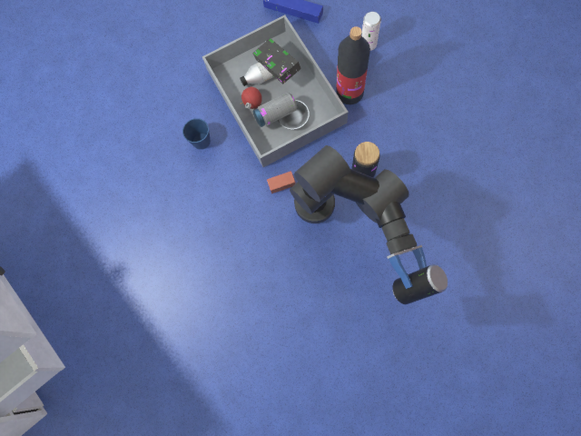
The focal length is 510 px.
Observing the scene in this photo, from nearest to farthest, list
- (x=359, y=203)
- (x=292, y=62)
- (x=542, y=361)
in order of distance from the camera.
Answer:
(x=359, y=203)
(x=542, y=361)
(x=292, y=62)

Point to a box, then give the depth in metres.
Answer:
(277,61), 1.551 metres

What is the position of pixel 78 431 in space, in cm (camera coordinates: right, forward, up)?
(-58.2, 139.3, -58.5)

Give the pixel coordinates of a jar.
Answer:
(366, 158)

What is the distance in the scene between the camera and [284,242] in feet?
4.93

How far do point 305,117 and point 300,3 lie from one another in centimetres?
40.9

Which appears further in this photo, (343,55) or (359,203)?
(343,55)

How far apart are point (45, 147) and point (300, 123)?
827 mm

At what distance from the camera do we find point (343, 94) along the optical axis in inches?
61.64

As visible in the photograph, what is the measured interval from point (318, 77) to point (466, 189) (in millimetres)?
575

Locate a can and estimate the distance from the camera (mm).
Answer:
(421, 284), 1162 mm

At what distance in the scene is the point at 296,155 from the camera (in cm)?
157.6

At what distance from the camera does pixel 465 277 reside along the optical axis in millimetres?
1442

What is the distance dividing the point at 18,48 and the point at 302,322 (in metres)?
1.35

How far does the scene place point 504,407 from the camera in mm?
1343

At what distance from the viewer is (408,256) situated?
1.47m

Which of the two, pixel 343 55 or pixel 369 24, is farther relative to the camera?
pixel 369 24

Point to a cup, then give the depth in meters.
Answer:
(197, 133), 1.609 meters

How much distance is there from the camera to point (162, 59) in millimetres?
1701

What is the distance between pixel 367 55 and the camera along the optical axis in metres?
1.39

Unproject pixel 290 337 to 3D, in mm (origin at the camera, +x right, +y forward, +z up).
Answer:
(1, 1426, -336)
